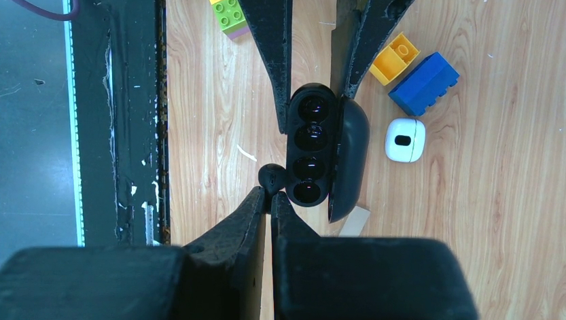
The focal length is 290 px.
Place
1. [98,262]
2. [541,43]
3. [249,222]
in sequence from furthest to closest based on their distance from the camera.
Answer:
[541,43] → [249,222] → [98,262]

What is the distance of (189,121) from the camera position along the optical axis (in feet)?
1.299

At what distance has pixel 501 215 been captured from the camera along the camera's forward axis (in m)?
0.377

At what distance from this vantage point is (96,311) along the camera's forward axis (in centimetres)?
2.9

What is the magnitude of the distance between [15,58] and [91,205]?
23.0 centimetres

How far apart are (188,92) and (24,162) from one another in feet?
0.899

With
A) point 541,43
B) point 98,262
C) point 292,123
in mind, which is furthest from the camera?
point 541,43

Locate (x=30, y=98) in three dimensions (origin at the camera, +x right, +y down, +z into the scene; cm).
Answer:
(-35.9, -8.8, 40.9)

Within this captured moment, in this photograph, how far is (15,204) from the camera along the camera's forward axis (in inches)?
17.11

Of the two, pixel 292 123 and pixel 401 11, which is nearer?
pixel 401 11

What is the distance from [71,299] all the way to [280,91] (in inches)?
4.62

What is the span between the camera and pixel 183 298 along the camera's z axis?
34mm

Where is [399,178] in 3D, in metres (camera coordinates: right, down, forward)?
(0.152, 0.024, 0.382)

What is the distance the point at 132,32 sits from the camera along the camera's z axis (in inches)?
15.13

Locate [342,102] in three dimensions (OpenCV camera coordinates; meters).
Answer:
(0.027, -0.026, 0.134)

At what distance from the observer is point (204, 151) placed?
0.400 m

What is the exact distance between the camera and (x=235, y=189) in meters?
0.404

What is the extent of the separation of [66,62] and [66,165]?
0.146 meters

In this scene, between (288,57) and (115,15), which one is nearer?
(288,57)

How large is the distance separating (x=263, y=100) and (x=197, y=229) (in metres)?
0.204

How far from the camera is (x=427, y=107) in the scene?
14.45 inches

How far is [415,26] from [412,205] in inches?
8.92
